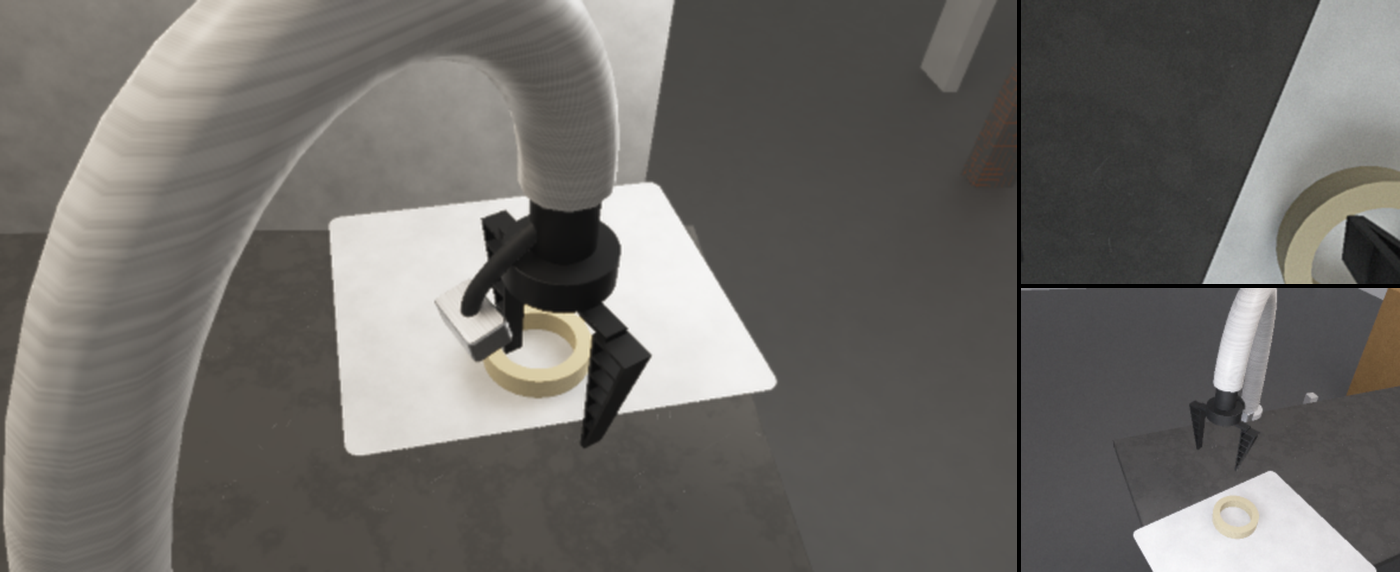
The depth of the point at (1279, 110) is 0.184 metres.
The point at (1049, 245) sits 0.209 metres from the camera.
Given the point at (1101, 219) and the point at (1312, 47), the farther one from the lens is the point at (1101, 219).
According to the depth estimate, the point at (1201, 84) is 0.180 metres from the camera.
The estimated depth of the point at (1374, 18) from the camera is 0.170 metres.
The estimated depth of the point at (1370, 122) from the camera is 0.186 metres.
